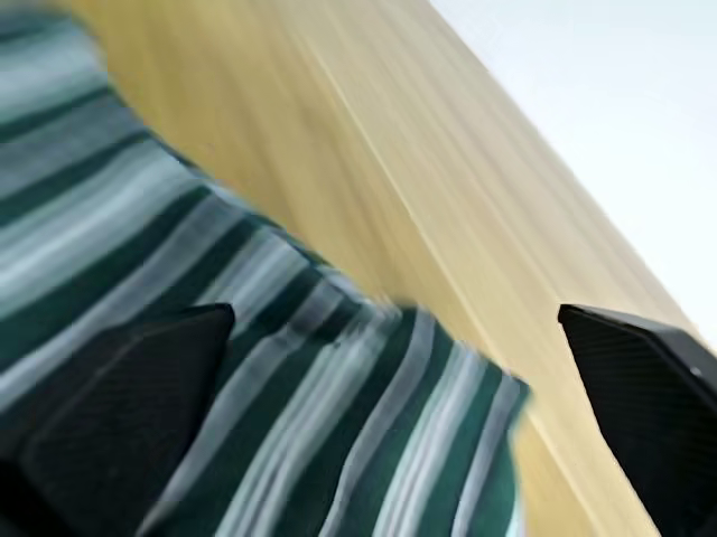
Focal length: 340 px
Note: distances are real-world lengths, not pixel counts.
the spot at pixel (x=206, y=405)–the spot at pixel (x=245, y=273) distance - 3 in
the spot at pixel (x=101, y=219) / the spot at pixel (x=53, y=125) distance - 2 in
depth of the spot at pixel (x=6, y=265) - 4 in
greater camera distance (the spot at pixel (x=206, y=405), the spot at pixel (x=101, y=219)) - The spot at pixel (x=101, y=219)
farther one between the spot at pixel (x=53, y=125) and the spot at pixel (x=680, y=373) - The spot at pixel (x=53, y=125)
